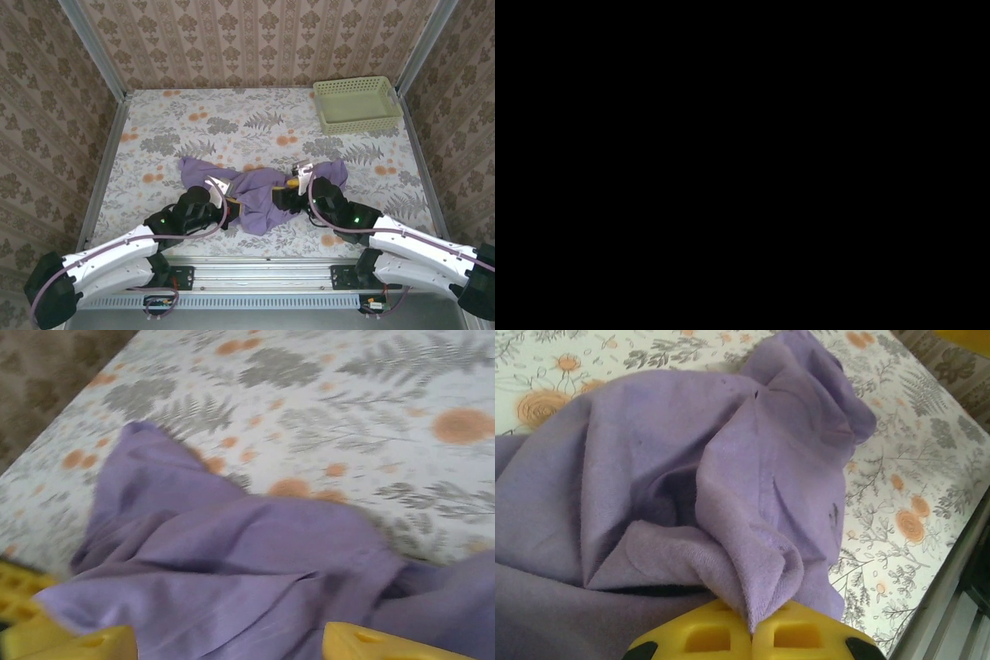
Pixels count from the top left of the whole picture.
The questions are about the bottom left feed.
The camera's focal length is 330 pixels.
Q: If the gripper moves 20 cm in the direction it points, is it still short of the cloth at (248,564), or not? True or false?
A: False
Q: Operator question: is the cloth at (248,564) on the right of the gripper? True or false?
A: True
